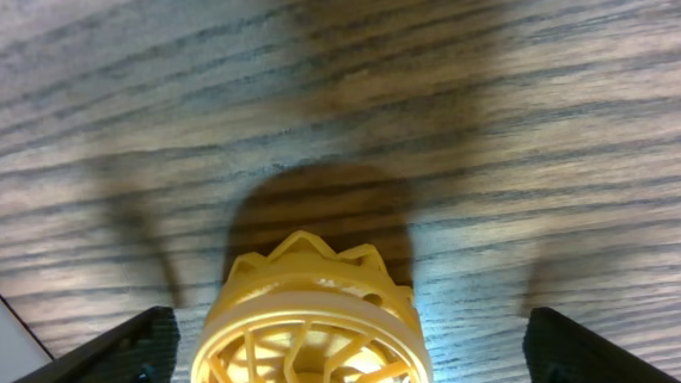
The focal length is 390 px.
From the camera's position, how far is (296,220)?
0.296ft

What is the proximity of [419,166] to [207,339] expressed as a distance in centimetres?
5.5

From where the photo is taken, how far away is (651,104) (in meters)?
0.075

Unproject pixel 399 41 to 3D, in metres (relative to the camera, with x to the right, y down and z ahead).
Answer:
(0.011, -0.028, 0.071)

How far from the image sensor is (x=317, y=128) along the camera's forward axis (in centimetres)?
8.0

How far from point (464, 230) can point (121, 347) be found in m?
0.075

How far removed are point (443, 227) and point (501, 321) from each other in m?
0.035

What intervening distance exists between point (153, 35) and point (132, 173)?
31mm

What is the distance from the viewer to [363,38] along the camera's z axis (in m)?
0.071

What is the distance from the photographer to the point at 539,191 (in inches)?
3.34

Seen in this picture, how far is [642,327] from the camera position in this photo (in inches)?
4.06

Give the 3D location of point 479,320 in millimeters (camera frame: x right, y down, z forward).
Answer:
(37, 35, 103)

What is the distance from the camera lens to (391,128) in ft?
0.259

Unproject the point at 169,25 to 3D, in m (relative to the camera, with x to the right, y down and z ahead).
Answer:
(-0.032, -0.031, 0.071)

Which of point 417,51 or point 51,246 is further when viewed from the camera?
point 51,246

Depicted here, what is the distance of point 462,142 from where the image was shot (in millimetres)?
80

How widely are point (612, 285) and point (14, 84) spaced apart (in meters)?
0.143

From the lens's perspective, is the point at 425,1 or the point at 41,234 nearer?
the point at 425,1

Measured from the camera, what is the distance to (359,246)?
0.093 m

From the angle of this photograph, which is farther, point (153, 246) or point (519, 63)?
point (153, 246)

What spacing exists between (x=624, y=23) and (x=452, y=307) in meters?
0.073
